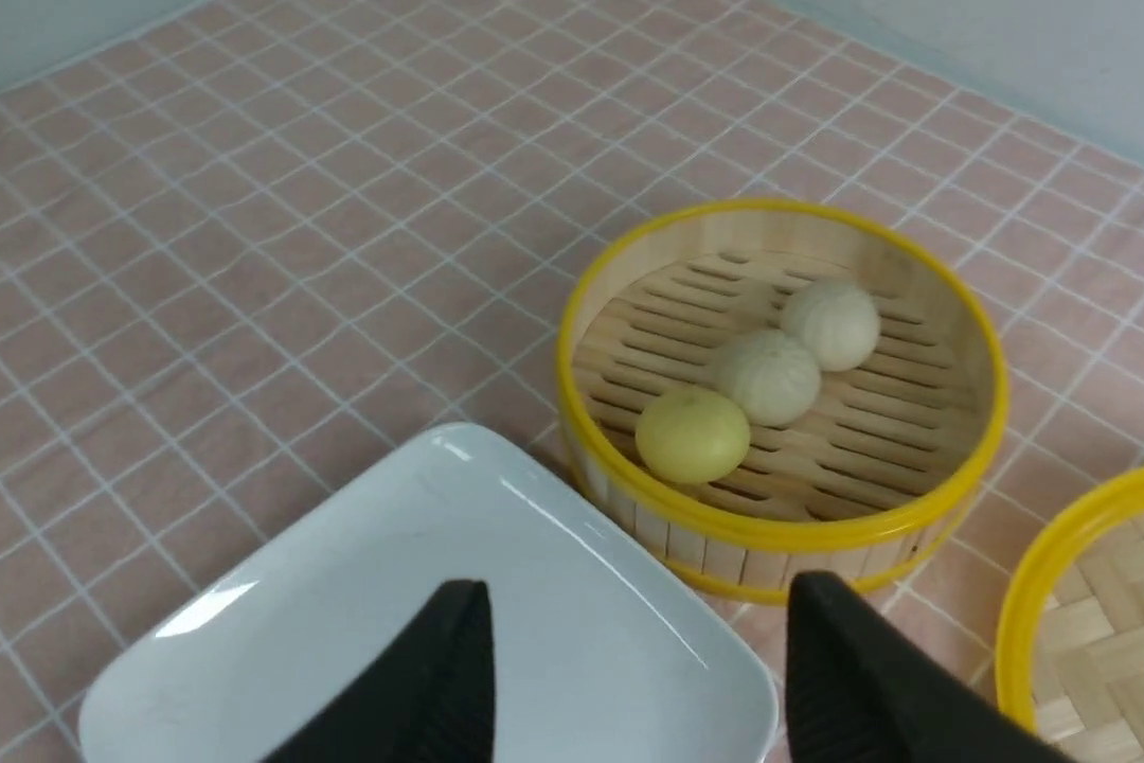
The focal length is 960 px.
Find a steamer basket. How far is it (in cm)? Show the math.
Position in the image: (845, 499)
Edges: (560, 402), (1006, 402)
Size in pixels = 1006 - 560 = 446 px
Real size ~ 21.0 cm
Depth = focal length * real size / size in pixels = 960 * 21.0 / 446 = 45.2 cm
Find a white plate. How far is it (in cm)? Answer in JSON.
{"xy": [633, 681], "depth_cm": 43.6}
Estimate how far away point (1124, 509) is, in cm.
45.6
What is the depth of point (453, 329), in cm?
58.3
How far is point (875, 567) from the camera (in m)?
0.446
